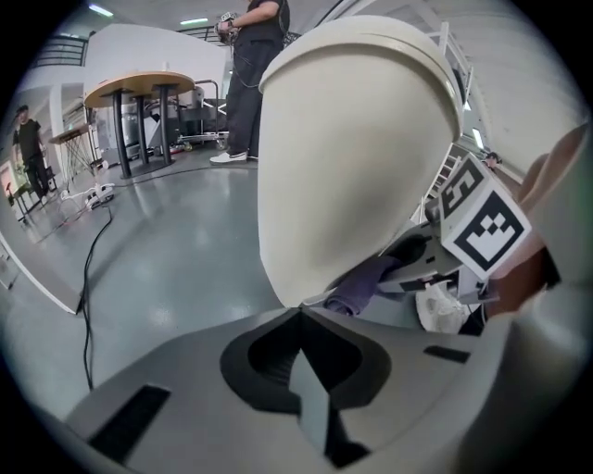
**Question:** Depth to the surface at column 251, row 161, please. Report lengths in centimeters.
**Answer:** 116.5 centimeters.

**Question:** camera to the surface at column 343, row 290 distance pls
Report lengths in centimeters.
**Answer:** Maybe 16.9 centimeters.

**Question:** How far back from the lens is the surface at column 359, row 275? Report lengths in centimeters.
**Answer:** 17.6 centimeters from the camera.

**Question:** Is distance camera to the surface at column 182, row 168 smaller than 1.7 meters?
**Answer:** yes

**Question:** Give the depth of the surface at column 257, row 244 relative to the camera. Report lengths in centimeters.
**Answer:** Maybe 41.6 centimeters.

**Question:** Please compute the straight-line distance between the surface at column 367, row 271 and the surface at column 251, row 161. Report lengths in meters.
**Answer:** approx 1.346 meters

